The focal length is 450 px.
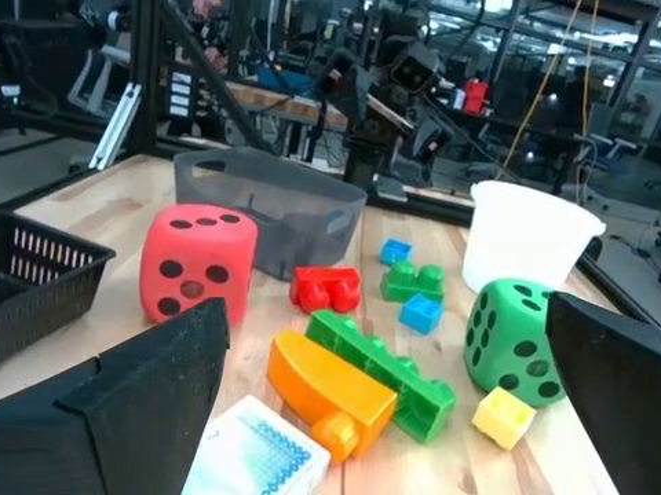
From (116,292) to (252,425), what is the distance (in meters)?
0.19

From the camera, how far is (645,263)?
3343mm

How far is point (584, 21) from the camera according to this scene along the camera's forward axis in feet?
12.22

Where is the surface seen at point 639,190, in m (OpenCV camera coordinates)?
(3.083, -0.569, 4.256)

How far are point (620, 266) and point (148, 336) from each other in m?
3.81

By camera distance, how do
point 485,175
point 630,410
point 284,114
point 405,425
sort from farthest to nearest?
point 485,175 > point 284,114 > point 405,425 > point 630,410

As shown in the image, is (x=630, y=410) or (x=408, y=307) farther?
(x=408, y=307)

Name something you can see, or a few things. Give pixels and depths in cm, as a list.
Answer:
- pink-red die (198, 261): 33.5 cm

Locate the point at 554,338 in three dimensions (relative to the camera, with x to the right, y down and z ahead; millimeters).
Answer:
(52, 21, 101)

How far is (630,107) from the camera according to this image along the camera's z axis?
408.8 cm

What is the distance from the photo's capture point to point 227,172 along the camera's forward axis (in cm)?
57.5

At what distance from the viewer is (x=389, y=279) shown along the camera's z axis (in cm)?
47.1

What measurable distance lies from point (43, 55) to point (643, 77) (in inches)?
190.89

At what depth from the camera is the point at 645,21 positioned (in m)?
3.77

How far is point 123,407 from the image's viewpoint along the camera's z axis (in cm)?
6.8

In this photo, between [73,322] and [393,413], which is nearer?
[393,413]

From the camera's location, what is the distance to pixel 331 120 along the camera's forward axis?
1667 mm

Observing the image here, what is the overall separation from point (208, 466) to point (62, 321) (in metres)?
0.17
